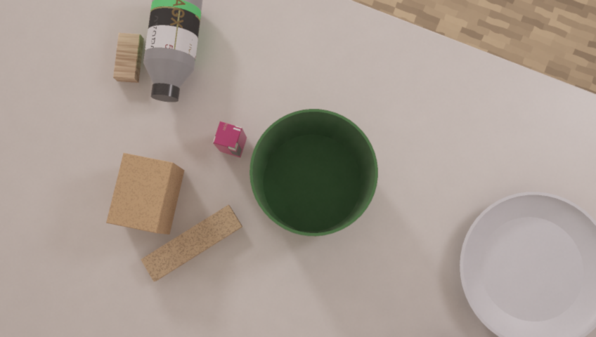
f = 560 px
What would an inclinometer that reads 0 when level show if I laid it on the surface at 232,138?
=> 1 deg
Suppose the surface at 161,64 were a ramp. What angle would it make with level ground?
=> 32 deg
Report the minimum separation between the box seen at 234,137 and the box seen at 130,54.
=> 0.118 m
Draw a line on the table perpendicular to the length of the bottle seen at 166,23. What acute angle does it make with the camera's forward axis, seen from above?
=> 85 deg
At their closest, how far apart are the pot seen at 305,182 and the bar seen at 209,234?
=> 0.033 m
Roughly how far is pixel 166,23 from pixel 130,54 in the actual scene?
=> 0.067 m
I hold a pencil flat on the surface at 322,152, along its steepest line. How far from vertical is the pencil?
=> 90 deg
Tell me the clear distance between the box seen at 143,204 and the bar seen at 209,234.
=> 0.008 m
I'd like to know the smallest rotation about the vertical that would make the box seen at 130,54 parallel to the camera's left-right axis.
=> 86 deg
